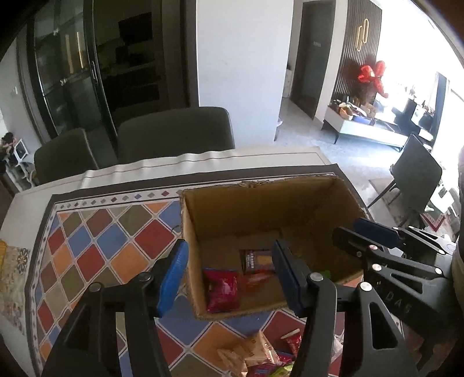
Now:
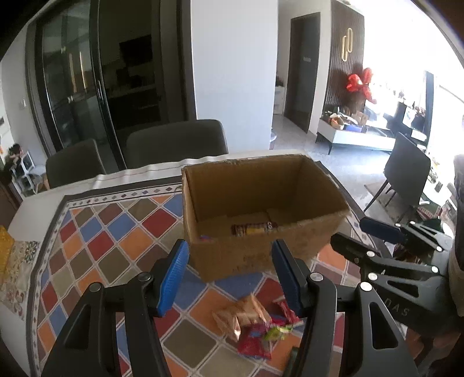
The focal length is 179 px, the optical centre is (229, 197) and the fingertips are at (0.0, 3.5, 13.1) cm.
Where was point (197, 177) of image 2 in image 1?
[200, 202]
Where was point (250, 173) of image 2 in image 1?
[268, 195]
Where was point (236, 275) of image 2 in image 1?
[244, 313]
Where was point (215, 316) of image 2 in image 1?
[221, 354]
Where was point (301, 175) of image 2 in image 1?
[325, 196]
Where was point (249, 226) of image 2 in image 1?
[260, 252]
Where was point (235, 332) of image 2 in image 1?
[242, 373]
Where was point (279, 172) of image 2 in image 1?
[299, 194]
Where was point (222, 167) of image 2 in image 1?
[233, 191]
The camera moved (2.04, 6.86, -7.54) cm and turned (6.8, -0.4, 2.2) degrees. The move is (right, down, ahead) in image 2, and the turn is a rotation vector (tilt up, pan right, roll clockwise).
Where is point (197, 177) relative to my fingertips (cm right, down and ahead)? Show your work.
Same point in image 1: (200, 202)
Lens distortion: small
Corrected for the turn = (200, 202) rotated by (-6.8, 0.4, -2.2) degrees = (202, 225)
Disparity in y = 225 − 177 = 48 px
Pixels from centre = 225 − 197 = 28 px
Depth = (focal length × move down − pixels from centre × move ahead) ÷ disparity = (179 × 6.86 − 28 × (-7.54)) ÷ 48 = (1227.94 − (-211.12)) ÷ 48 = 1439.06 ÷ 48 = 30.0 cm
Right of the camera = (x − centre x) × depth ÷ focal length = (197 − 229) × 30.0 ÷ 179 = -5.4 cm
Down from the camera = (y − centre y) × depth ÷ focal length = (177 − 197) × 30.0 ÷ 179 = -3.4 cm
From the fingertips = (right, down, depth) − fingertips = (-5.4, -3.4, 30.0) − (0.0, 3.5, 13.1) = (-5.4, -6.9, 16.9) cm
Is that point where the fingertips would close? no
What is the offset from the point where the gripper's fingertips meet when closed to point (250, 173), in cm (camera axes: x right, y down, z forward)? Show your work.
Same point in image 1: (268, 195)
Lens distortion: small
Corrected for the turn = (268, 195) rotated by (-6.8, 0.4, -2.2) degrees = (270, 215)
Disparity in y = 215 − 173 = 42 px
Pixels from centre = 215 − 197 = 18 px
Depth = (focal length × move down − pixels from centre × move ahead) ÷ disparity = (179 × 6.86 − 18 × (-7.54)) ÷ 42 = (1227.94 − (-135.72)) ÷ 42 = 1363.66 ÷ 42 = 32.5 cm
Right of the camera = (x − centre x) × depth ÷ focal length = (250 − 229) × 32.5 ÷ 179 = 3.8 cm
Down from the camera = (y − centre y) × depth ÷ focal length = (173 − 197) × 32.5 ÷ 179 = -4.4 cm
From the fingertips = (right, down, depth) − fingertips = (3.8, -4.4, 32.5) − (0.0, 3.5, 13.1) = (3.8, -7.9, 19.4) cm
Is that point where the fingertips would close? no
